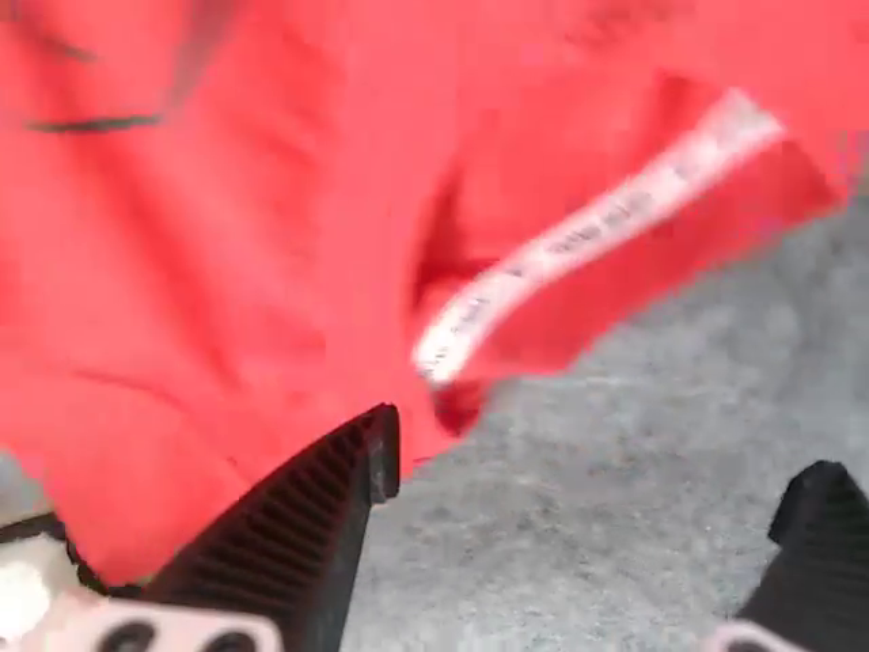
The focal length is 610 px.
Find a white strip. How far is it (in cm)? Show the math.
Location: (598, 238)
Opposite edges: (415, 365), (761, 110)
Size in the image = √((761 − 415)² + (365 − 110)²) = 430 px
Physical size ≈ 10.4 cm
Distance from the camera = focal length × physical size ÷ size in the image = 610 × 10.4 ÷ 430 = 14.8 cm
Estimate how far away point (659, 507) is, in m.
0.197
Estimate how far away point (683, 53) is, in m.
0.128
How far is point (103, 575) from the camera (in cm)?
24.9
